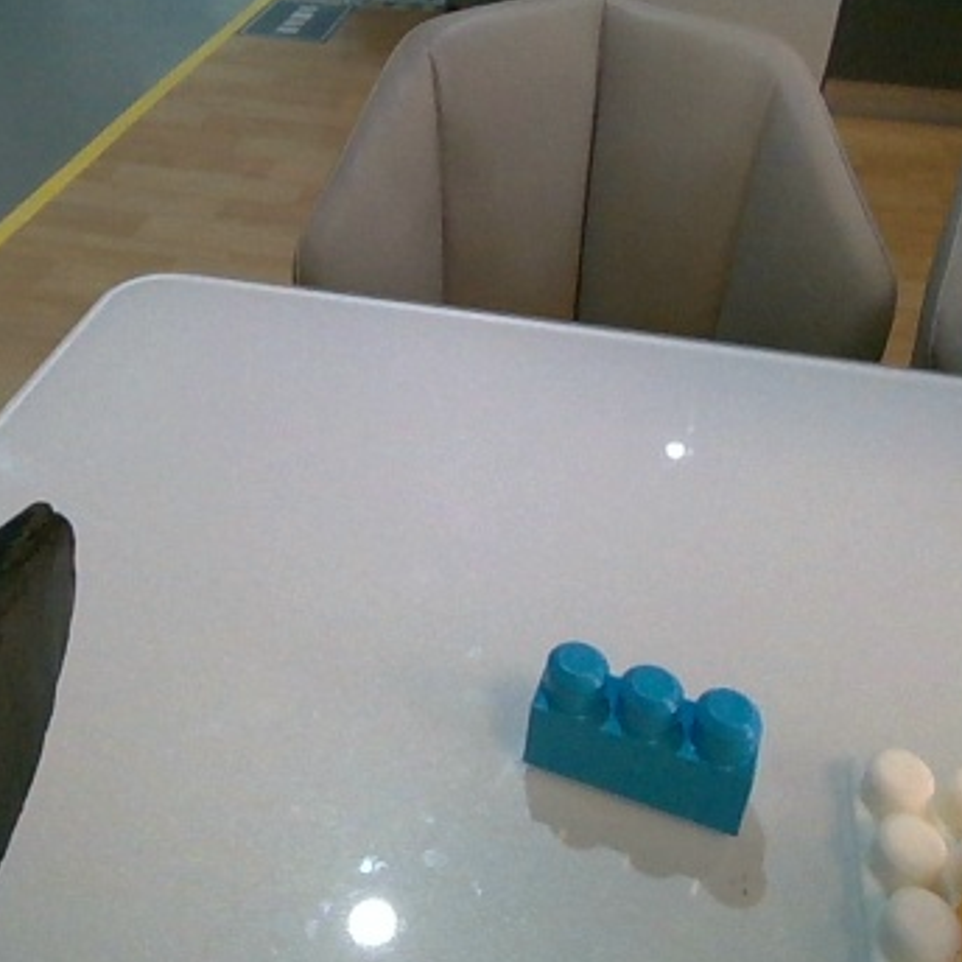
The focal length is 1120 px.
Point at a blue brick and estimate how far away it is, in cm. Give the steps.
Pixel: (627, 734)
Edges: (534, 697), (755, 770)
Apparent span = √((755 − 534)² + (770 − 697)²) = 233 px
Real span ≈ 9.1 cm
Depth = focal length × real span ÷ apparent span = 1120 × 9.1 ÷ 233 = 43.7 cm
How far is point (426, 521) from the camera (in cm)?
63.6
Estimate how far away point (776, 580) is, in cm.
60.0
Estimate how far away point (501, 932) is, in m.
0.425
